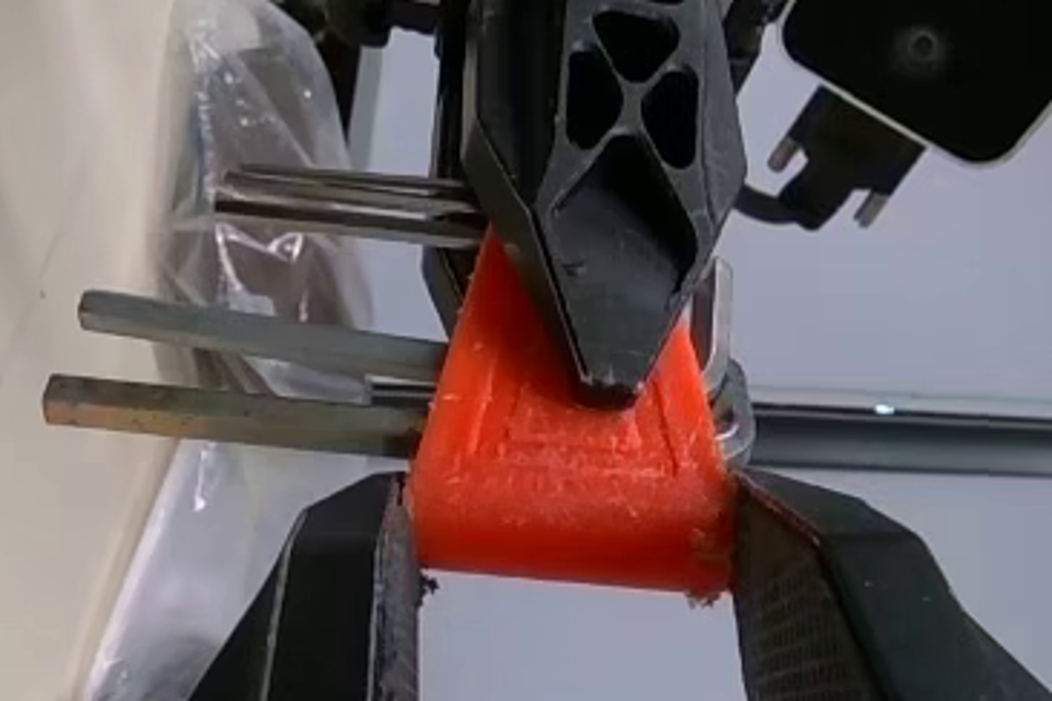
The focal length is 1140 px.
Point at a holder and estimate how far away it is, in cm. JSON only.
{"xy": [561, 463], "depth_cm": 9.8}
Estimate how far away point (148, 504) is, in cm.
54.8
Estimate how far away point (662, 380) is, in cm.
10.2
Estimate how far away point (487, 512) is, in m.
0.096
